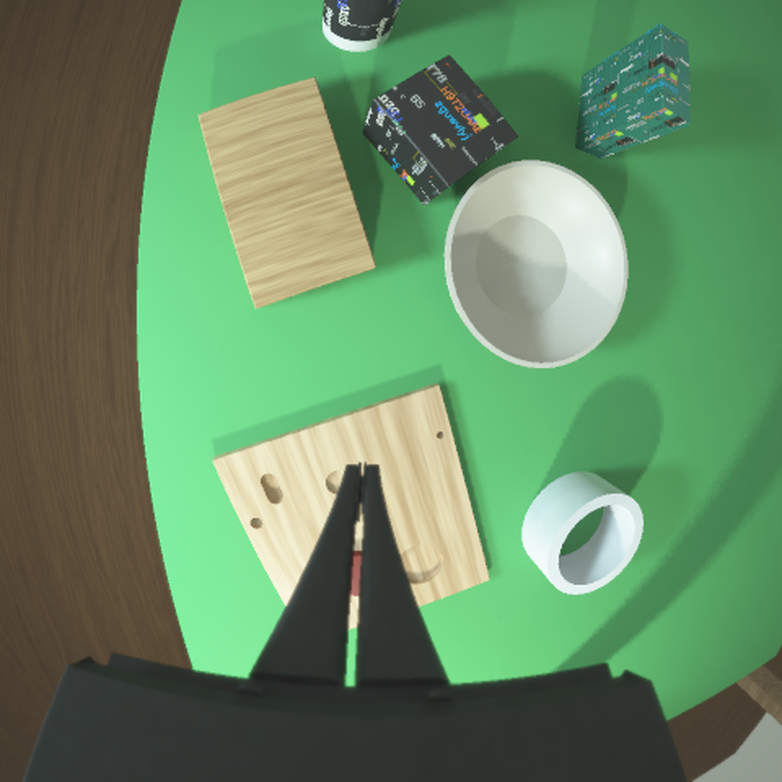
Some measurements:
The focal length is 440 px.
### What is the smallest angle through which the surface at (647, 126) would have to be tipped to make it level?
Approx. 90 deg

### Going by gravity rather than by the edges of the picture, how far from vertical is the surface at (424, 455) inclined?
Approx. 90 deg

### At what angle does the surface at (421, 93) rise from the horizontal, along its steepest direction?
Approx. 0 deg

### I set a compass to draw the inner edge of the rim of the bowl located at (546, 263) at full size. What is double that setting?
Approx. 13.1 cm

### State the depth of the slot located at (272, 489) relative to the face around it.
Approx. 0.7 cm

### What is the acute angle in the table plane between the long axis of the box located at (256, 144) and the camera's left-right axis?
Approx. 72 deg

